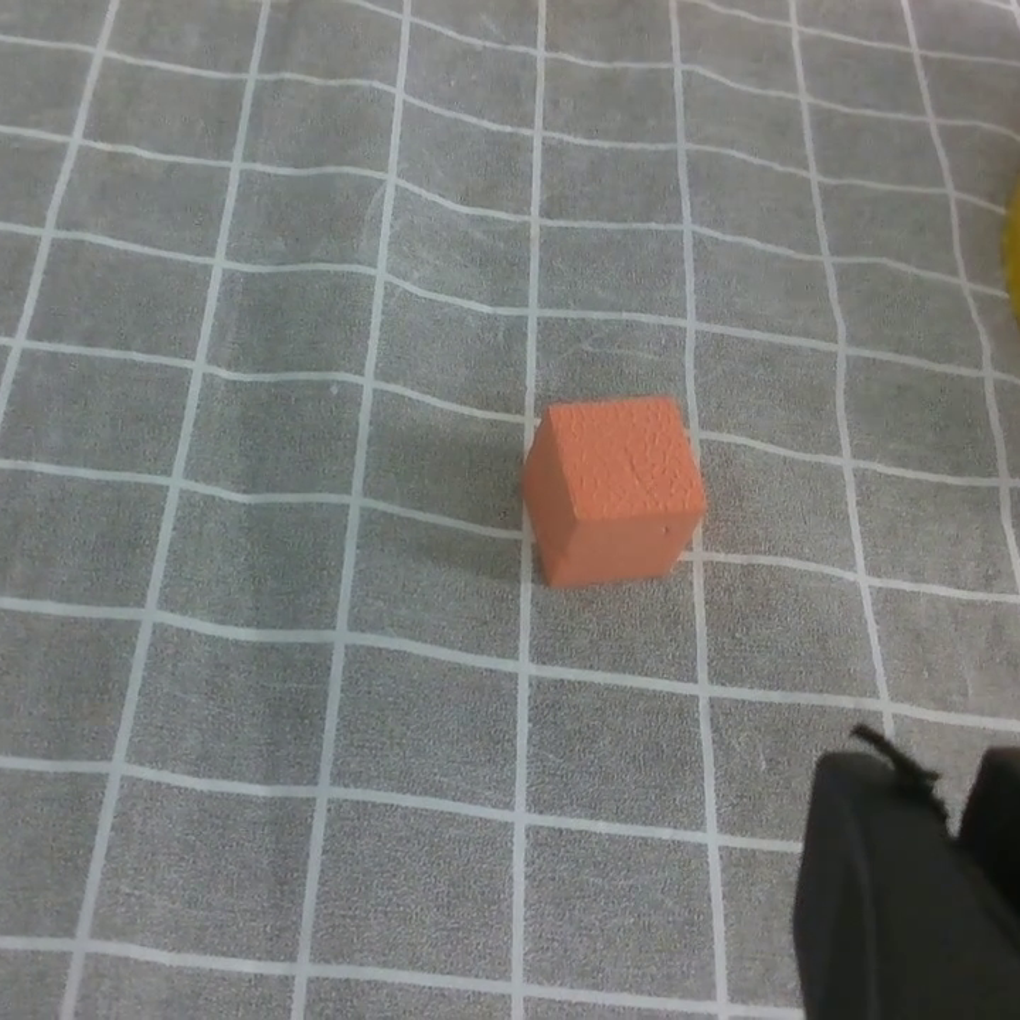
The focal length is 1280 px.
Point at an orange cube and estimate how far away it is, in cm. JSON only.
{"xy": [616, 497], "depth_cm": 31.6}
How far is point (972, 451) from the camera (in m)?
0.39
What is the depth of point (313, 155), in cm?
40.0
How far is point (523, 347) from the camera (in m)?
0.38
